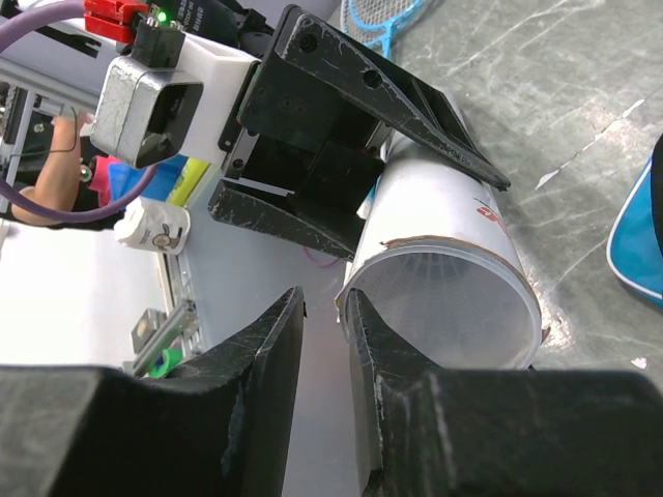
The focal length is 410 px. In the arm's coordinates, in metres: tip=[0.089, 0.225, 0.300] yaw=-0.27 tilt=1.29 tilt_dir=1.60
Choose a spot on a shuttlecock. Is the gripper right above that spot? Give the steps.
Shuttlecock: pixel (440, 295)
Going straight down, the gripper lands at: (581, 337)
Gap right in the picture ≈ 0.021 m (measured in the arm's xy plane; from this camera angle, the point appears left of the landing spot)
Gap up in the picture ≈ 0.003 m
Picture right, in the arm's axes = (cos(yaw), sin(yaw)) = (cos(-0.27), sin(-0.27)) = (0.964, -0.267)
Picture up, in the arm's axes = (-sin(yaw), cos(yaw)) = (0.267, 0.964)
Move = gap right × picture right + gap up × picture up = 0.021 × (0.964, -0.267) + 0.003 × (0.267, 0.964) = (0.021, -0.003) m
Target = tip + move = (0.089, 0.225) + (0.021, -0.003) = (0.110, 0.222) m
Length of the move = √(0.021² + (-0.003)²) = 0.021 m
Lined up (within 0.02 m)? 0.021 ≥ 0.02, so no
